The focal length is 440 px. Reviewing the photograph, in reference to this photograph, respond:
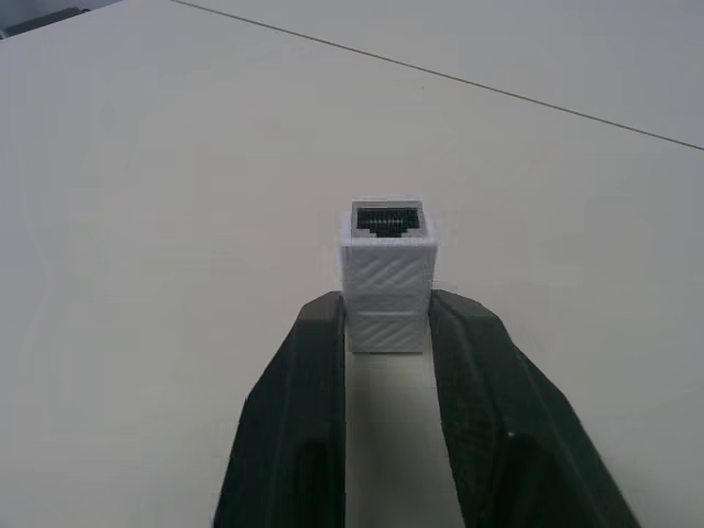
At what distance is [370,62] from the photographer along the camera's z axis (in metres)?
0.253

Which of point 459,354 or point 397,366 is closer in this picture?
point 459,354

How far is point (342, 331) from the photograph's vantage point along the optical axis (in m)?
0.088

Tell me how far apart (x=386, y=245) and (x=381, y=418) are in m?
0.040

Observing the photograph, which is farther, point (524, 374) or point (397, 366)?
point (397, 366)

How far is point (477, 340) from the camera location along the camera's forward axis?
7.0cm

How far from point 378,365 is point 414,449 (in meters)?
0.022

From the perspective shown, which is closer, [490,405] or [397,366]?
[490,405]

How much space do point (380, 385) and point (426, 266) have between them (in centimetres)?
3.3

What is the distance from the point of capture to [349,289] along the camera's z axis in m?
0.094

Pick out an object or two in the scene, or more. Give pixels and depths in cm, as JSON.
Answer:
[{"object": "white coupler", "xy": [384, 257], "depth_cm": 8.8}]

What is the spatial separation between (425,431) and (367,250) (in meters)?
0.042

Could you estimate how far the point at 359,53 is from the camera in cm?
26.4

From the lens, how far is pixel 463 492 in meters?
0.070

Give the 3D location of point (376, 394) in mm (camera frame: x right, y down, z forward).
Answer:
(6, 30, 101)

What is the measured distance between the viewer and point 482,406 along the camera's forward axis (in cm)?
6.2

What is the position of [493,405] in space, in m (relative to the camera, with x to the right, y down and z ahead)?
(0.020, 0.020, 0.060)

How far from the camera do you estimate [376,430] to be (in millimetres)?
95
